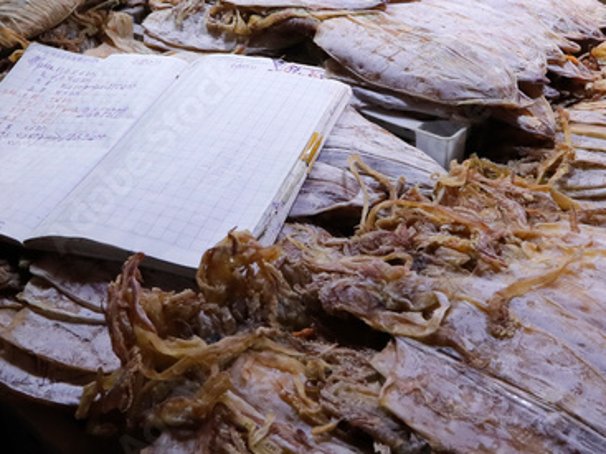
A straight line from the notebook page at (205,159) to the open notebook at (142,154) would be 6.0 centimetres long.
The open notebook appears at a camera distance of 78.7 centimetres.
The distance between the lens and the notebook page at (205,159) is 77.1 centimetres.
